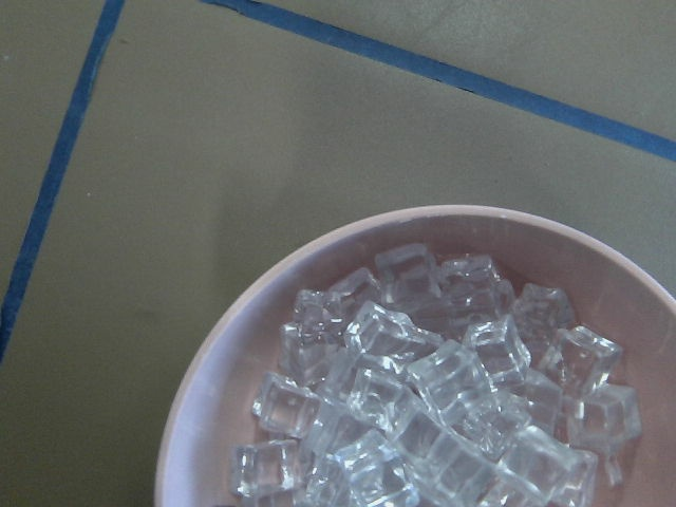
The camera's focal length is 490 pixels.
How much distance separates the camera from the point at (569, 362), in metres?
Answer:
Around 0.208 metres.
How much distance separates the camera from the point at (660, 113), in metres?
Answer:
Around 0.260 metres.
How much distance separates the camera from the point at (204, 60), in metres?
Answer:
Around 0.259 metres.
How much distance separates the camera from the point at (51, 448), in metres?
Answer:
Around 0.263 metres.
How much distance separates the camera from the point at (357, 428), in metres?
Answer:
Around 0.197 metres.
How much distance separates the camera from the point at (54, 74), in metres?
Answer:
Around 0.259 metres.
